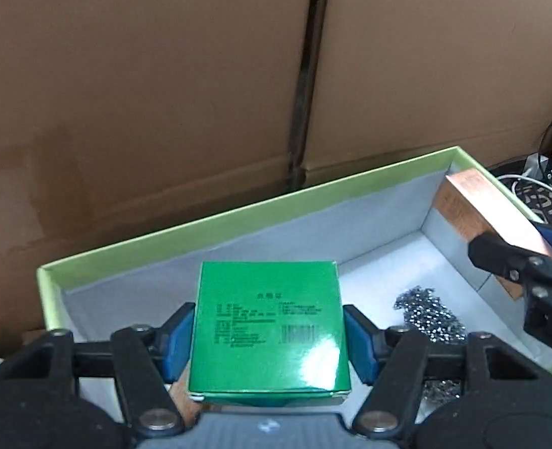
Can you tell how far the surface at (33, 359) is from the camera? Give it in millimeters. 78 mm
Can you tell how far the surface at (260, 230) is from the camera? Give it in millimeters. 201 mm
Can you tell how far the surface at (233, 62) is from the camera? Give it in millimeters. 167 mm
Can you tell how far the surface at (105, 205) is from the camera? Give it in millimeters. 177 mm
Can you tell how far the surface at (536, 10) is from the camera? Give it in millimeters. 257 mm
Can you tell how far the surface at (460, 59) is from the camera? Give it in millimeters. 248 mm
